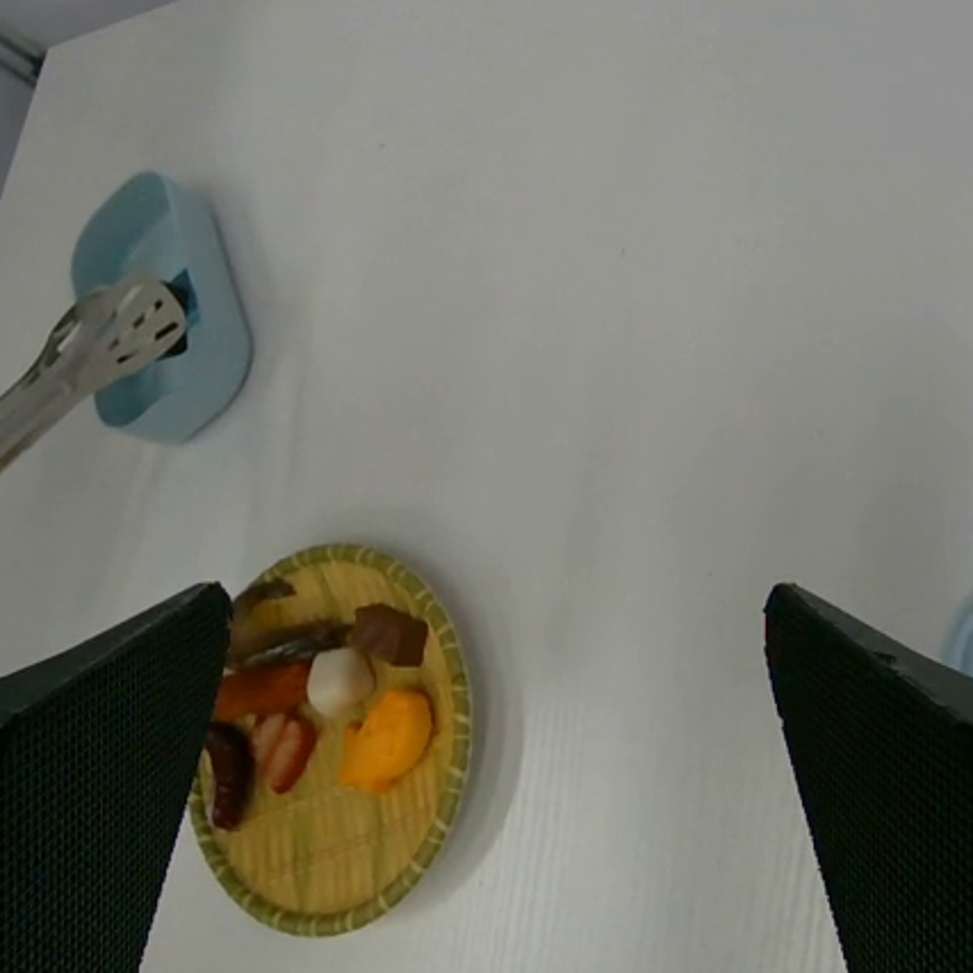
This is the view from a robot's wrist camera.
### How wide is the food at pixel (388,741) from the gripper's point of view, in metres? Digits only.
0.03

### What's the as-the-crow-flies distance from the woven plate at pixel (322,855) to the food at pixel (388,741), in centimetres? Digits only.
7

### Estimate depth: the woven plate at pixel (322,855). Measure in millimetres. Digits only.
411

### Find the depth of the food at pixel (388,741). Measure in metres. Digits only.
0.39

